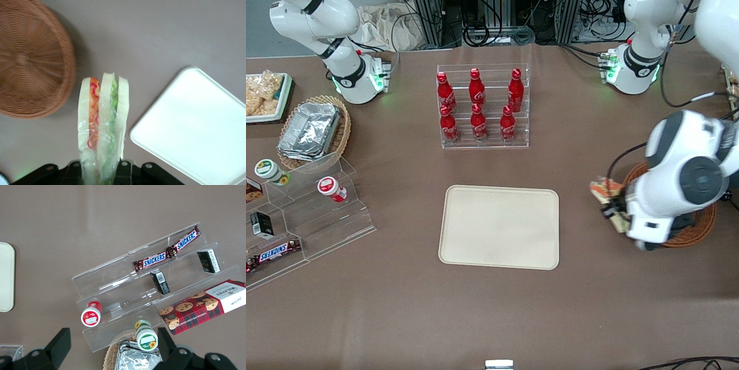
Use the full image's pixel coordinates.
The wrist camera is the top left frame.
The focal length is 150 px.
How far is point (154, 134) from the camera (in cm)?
43.3
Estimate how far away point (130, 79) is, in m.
0.39
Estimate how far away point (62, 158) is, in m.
0.49
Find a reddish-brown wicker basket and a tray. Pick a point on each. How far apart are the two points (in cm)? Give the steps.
Reddish-brown wicker basket: pixel (28, 61), depth ≈ 37.0 cm
Tray: pixel (200, 123), depth ≈ 41.3 cm
Difference across the image ≈ 47.7 cm
Depth difference = 41.3 − 37.0 = 4.3 cm
Total distance = √(difference across the image² + depth difference²) = √(47.7² + 4.3²) = 47.9 cm
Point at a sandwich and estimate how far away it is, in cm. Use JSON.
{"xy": [102, 123], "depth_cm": 12.0}
